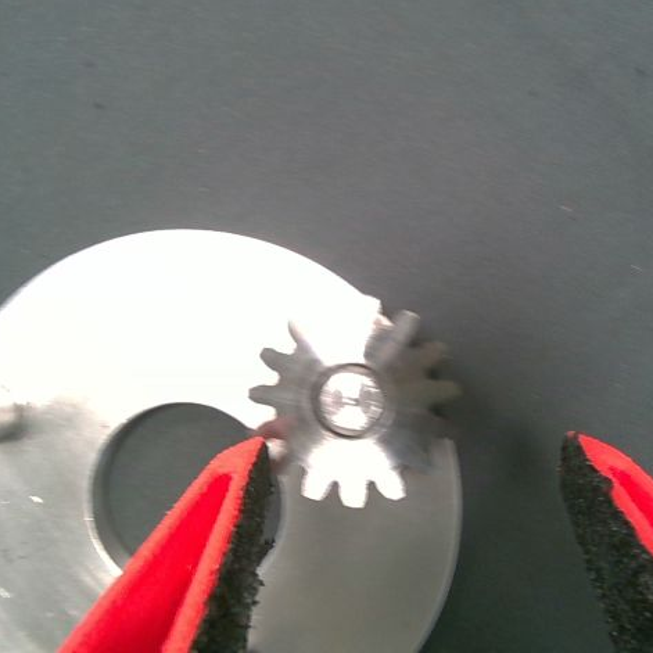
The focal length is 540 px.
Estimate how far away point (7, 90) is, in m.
0.138
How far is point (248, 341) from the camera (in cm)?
13.1
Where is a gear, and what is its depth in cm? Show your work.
Location: (354, 395)
Opposite edges: (327, 319), (388, 497)
Size in the image = sqrt((388 - 327)**2 + (497 - 319)**2) = 188 px
True size ~ 3.4 cm
Depth = focal length * true size / size in the image = 540 * 3.4 / 188 = 9.8 cm
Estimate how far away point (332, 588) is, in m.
0.132
